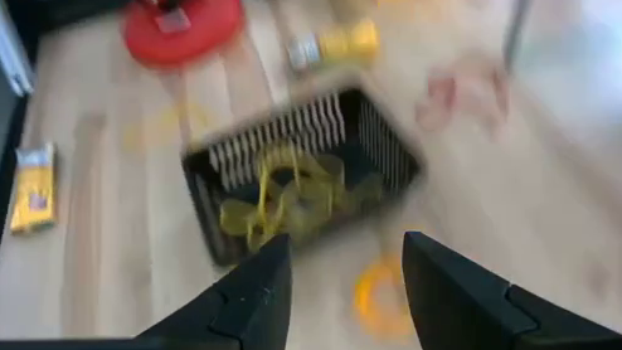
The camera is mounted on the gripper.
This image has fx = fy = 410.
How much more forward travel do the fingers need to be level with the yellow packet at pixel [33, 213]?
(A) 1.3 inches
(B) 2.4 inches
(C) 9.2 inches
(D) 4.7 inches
C
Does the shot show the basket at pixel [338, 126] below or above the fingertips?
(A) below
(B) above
B
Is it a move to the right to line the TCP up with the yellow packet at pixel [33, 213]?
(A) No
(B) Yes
A
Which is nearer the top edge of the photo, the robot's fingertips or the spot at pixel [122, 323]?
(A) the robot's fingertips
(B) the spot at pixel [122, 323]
A
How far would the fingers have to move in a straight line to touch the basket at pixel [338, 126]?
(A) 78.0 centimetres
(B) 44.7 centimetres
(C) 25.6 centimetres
C
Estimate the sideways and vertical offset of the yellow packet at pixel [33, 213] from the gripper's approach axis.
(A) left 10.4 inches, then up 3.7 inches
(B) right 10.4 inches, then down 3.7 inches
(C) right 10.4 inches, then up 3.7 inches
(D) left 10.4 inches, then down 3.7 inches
D
